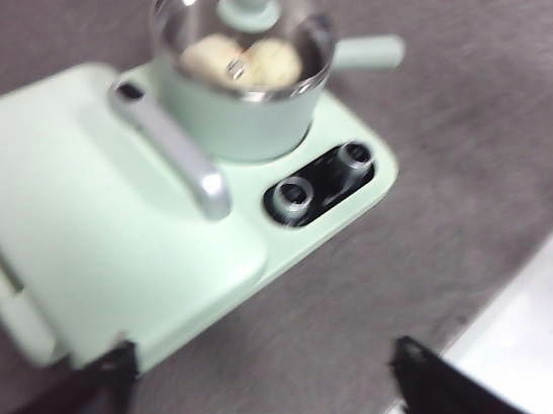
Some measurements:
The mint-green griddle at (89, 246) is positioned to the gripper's left.
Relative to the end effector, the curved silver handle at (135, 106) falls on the left.
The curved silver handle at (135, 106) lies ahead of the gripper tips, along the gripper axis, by 27 cm.
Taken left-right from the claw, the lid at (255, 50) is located 1 cm left.
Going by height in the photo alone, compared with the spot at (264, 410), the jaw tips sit higher.
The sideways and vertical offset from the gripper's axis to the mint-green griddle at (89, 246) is 13 cm left and 5 cm down.
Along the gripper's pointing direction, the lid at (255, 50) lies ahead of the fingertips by 31 cm.
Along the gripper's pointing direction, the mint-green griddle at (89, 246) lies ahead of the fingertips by 21 cm.
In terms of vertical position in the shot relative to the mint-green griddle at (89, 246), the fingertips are further down.
